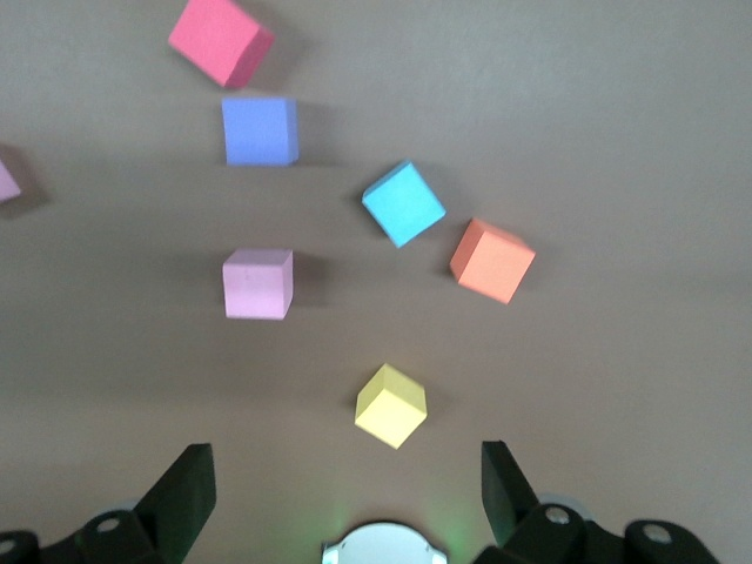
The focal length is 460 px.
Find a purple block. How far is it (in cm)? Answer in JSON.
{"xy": [256, 275], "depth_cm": 47.1}
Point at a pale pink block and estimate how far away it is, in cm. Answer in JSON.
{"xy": [8, 188], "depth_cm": 49.8}
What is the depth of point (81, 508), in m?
0.671
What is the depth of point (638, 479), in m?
0.633
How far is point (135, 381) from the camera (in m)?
0.589
